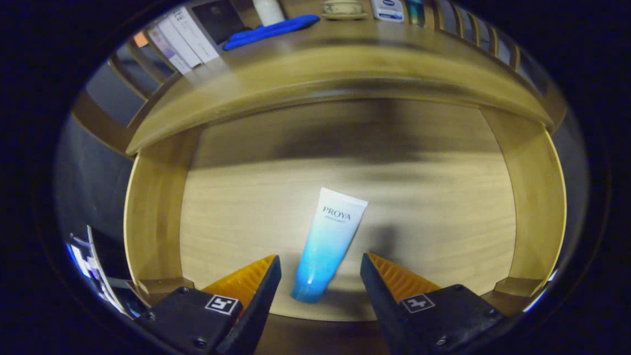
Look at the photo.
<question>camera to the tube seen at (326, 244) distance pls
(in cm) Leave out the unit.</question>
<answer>15.4</answer>
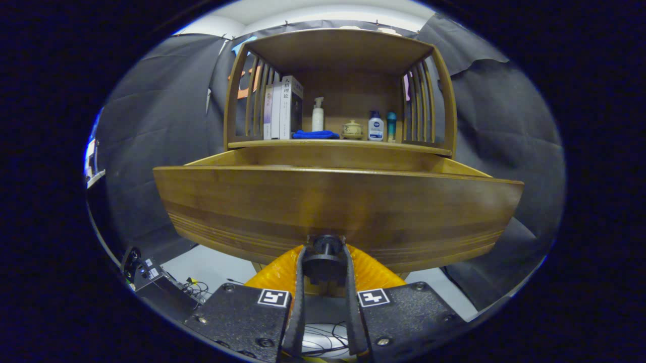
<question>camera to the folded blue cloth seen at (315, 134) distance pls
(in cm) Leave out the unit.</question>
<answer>51.6</answer>
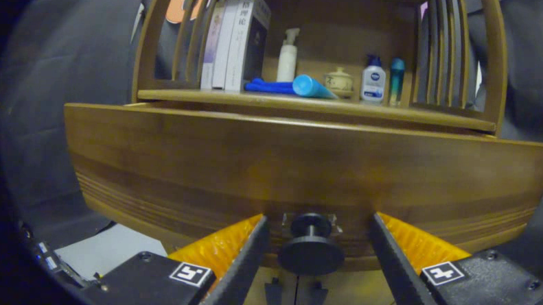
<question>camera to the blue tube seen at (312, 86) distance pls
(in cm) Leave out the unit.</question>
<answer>29.6</answer>
